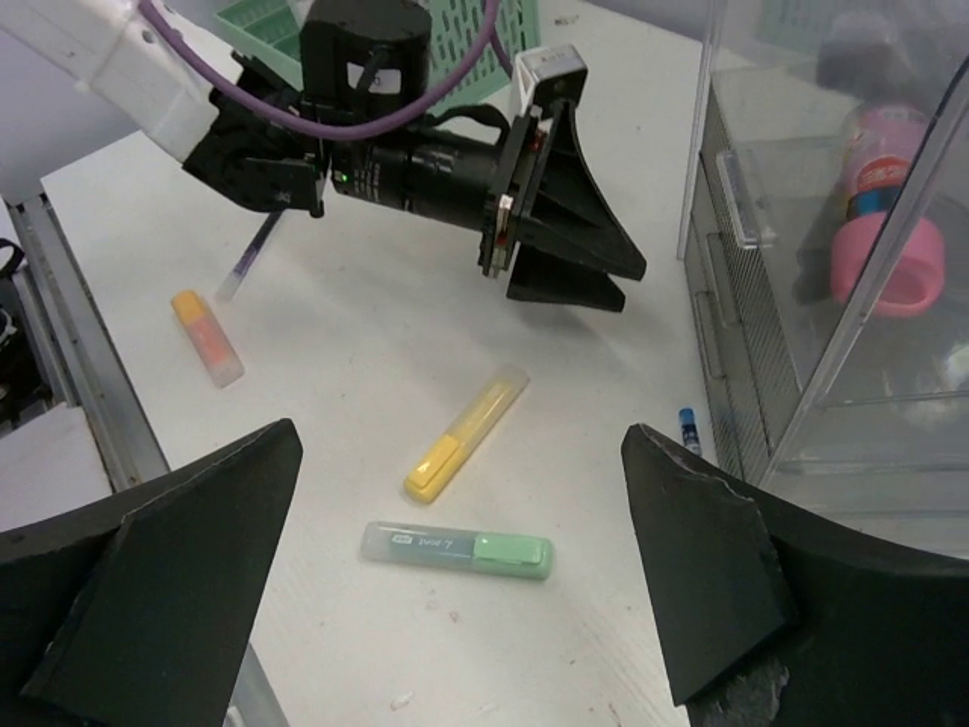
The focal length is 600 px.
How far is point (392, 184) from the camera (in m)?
0.376
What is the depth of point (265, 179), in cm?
36.6
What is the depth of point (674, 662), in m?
0.113
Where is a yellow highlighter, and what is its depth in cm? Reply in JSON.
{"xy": [429, 477], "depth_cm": 38.6}
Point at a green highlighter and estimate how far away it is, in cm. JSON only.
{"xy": [523, 556], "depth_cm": 34.8}
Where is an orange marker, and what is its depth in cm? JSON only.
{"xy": [197, 318], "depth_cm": 51.2}
